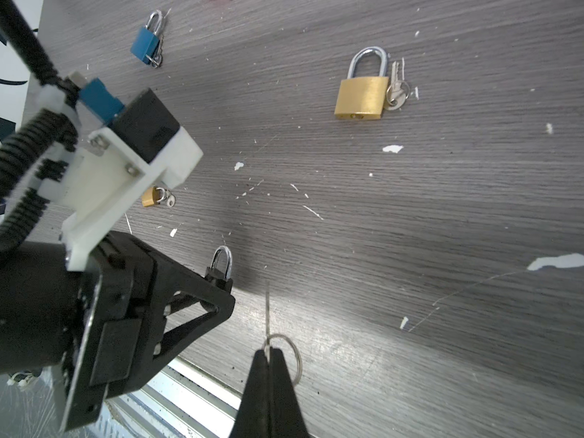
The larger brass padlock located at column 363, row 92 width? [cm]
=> Approximately 3 centimetres.
